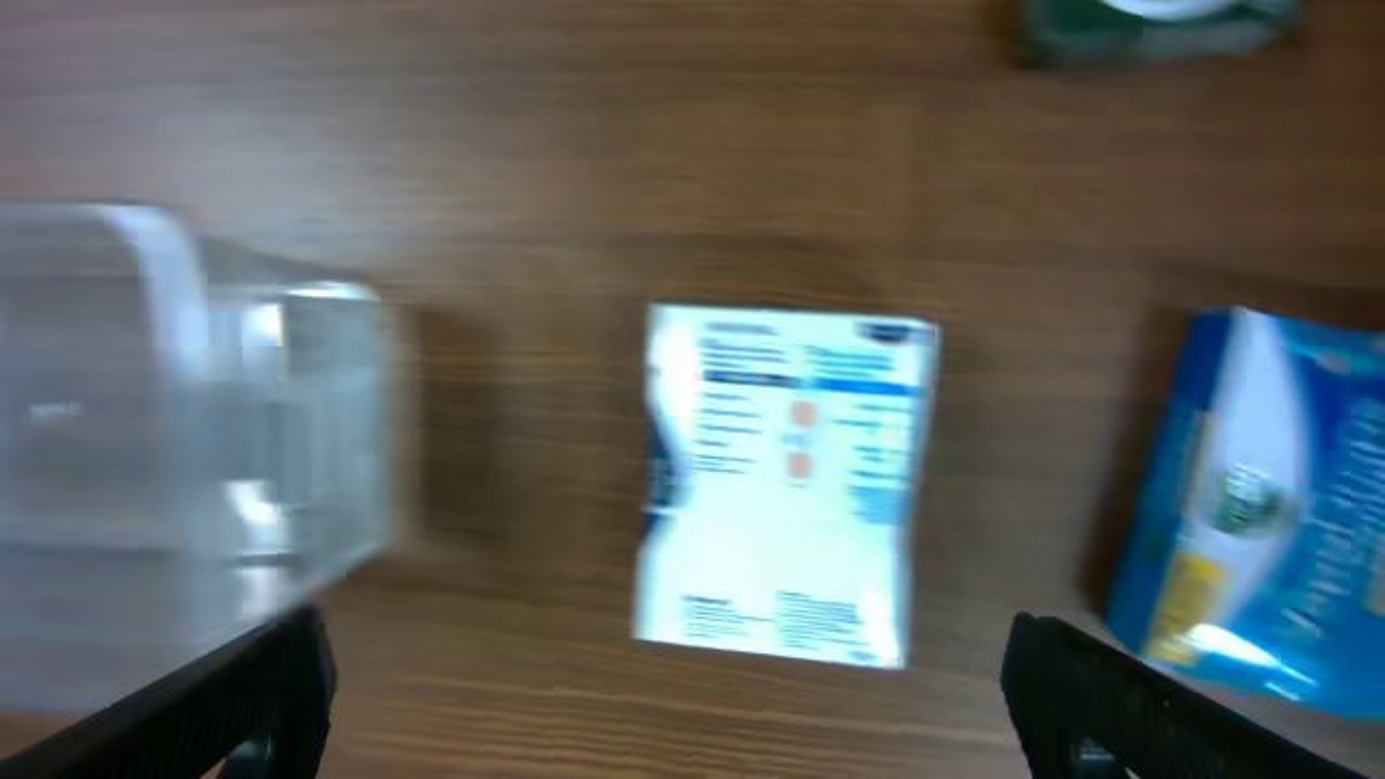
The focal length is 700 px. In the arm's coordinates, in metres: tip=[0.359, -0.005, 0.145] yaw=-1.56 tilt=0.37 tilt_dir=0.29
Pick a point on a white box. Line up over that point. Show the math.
White box: pixel (784, 481)
Going straight down, the gripper lands at: (728, 473)
Error right in the image ≈ 0.017 m
Error up in the image ≈ -0.001 m
Image right, in the arm's axes = (cos(yaw), sin(yaw)) = (cos(-1.56), sin(-1.56)) = (0.011, -1.000)
Image up, in the arm's axes = (-sin(yaw), cos(yaw)) = (1.000, 0.011)
Move = error right * image right + error up * image up = 0.017 * (0.011, -1.000) + (-0.001) * (1.000, 0.011) = (-0.001, -0.017) m
Goal = tip + move = (0.359, -0.005) + (-0.001, -0.017) = (0.358, -0.022) m
Distance to move = sqrt((-0.001)^2 + (-0.017)^2) = 0.017 m
Lined up before the move (within 0.02 m)? 0.017 < 0.02, so yes
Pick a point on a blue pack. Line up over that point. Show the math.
Blue pack: pixel (1243, 520)
Going straight down, the gripper lands at: (728, 473)
Error right in the image ≈ 0.152 m
Error up in the image ≈ -0.011 m
Image right, in the arm's axes = (cos(yaw), sin(yaw)) = (cos(-1.56), sin(-1.56)) = (0.011, -1.000)
Image up, in the arm's axes = (-sin(yaw), cos(yaw)) = (1.000, 0.011)
Move = error right * image right + error up * image up = 0.152 * (0.011, -1.000) + (-0.011) * (1.000, 0.011) = (-0.009, -0.152) m
Goal = tip + move = (0.359, -0.005) + (-0.009, -0.152) = (0.350, -0.157) m
Distance to move = sqrt((-0.009)^2 + (-0.152)^2) = 0.152 m
Lined up before the move (within 0.02 m)? 0.152 >= 0.02, so no
